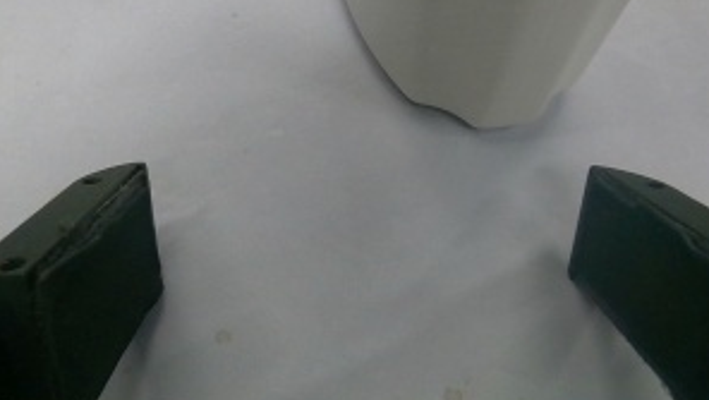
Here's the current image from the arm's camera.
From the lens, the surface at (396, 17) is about 4.2 in away.
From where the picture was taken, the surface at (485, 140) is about 4.7 in away.
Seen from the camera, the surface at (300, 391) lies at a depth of 3.7 in.
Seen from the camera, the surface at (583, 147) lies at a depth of 4.7 in.
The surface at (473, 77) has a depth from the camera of 4.1 in.
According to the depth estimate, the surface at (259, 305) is 3.9 in from the camera.
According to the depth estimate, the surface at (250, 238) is 4.2 in from the camera.
